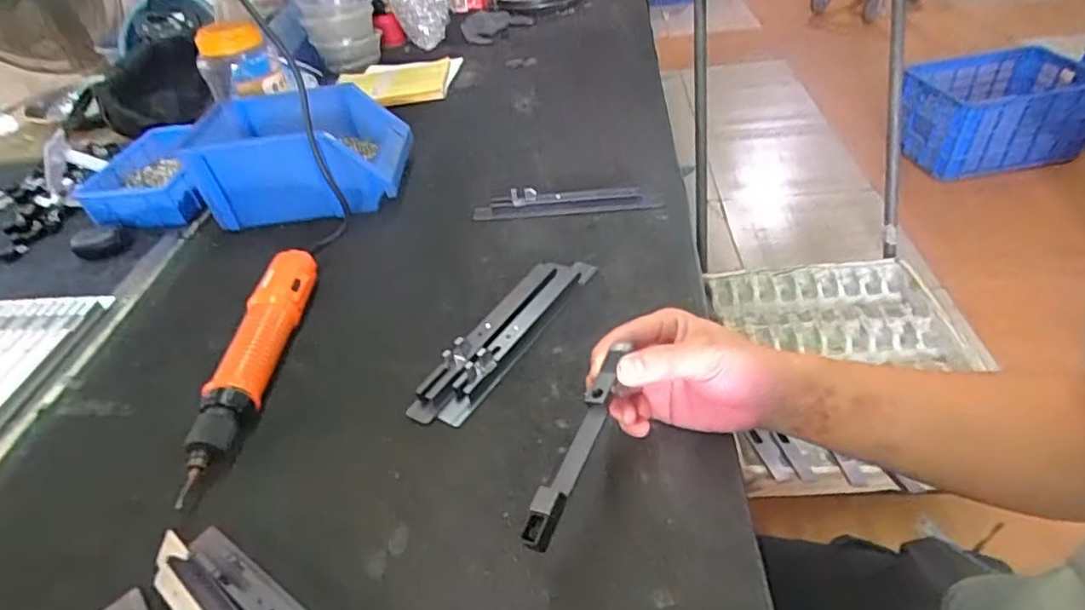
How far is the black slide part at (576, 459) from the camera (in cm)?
35.1
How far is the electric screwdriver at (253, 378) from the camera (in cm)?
52.7
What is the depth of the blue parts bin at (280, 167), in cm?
75.3
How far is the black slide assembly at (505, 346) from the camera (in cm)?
53.0
